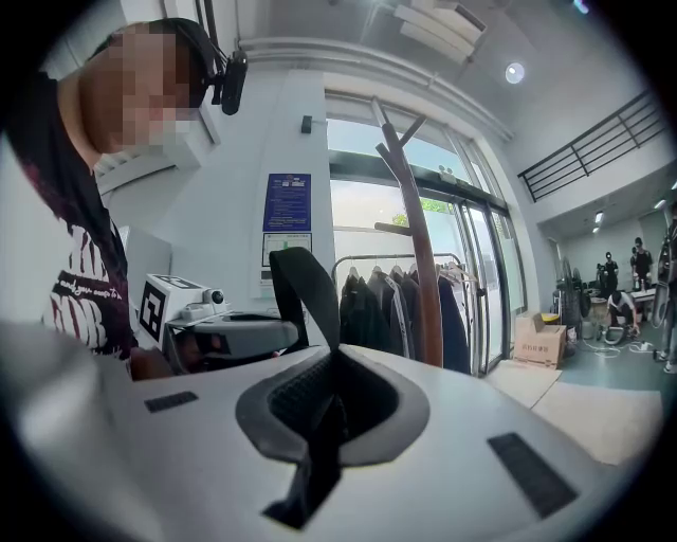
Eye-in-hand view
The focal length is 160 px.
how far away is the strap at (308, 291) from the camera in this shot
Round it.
Around 11 centimeters.
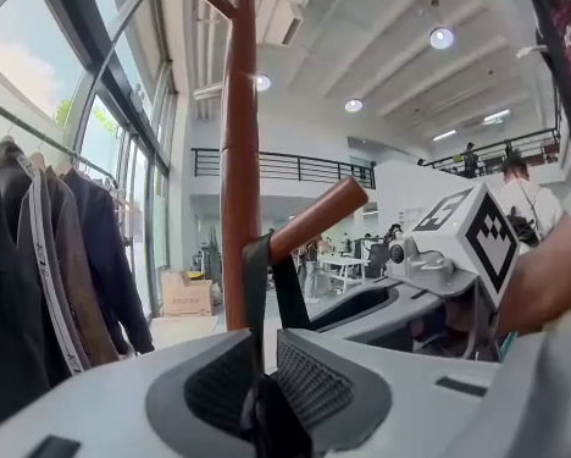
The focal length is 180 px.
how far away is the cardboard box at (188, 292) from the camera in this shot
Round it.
Around 228 centimeters.
